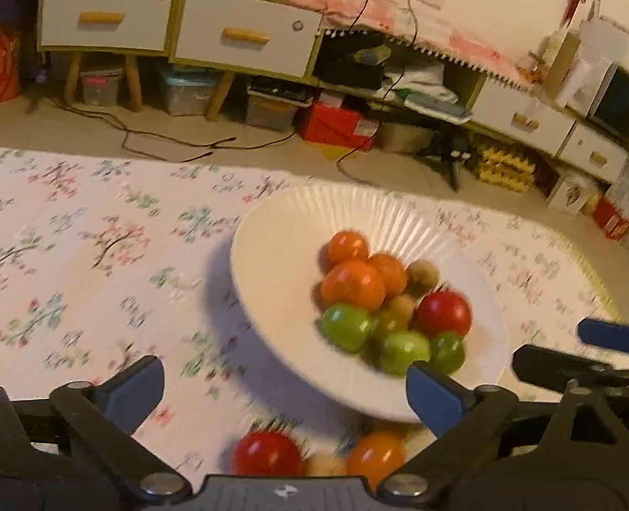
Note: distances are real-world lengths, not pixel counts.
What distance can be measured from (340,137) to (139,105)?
1.992ft

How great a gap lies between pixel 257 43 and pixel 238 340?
3.155ft

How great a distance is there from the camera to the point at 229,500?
53 mm

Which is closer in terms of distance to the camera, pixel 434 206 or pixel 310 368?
pixel 310 368

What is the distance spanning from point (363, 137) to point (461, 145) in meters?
0.334

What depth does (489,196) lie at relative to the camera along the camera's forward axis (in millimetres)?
1349

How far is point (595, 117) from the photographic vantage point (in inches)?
49.08

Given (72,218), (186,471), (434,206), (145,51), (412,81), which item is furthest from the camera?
(412,81)

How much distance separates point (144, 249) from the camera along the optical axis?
0.288 meters

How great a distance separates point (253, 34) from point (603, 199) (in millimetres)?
1640

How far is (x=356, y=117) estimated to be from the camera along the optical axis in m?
1.195

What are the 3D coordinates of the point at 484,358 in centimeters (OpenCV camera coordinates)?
(12.0, 7.1, 26.7)

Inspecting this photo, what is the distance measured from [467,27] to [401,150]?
0.556m

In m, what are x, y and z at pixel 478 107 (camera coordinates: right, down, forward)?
(0.531, -0.477, 1.203)

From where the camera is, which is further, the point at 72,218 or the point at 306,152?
the point at 306,152

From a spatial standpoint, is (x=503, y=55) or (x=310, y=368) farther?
(x=503, y=55)

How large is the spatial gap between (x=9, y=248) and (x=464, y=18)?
1.521 meters

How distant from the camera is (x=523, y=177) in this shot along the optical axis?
4.721 feet

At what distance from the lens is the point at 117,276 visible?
0.263m

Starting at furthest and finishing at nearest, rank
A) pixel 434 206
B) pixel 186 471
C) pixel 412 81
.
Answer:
pixel 412 81 > pixel 434 206 > pixel 186 471

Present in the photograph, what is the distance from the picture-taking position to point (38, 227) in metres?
0.268

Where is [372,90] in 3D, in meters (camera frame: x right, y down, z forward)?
(0.173, -0.475, 1.127)

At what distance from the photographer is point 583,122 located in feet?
4.230
